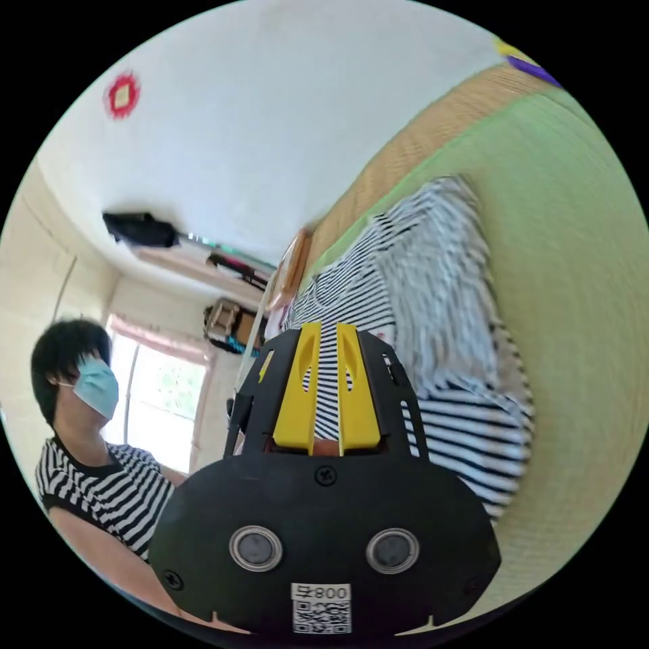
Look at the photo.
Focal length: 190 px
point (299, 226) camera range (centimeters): 91.4
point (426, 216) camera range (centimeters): 22.5
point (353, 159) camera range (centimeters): 50.4
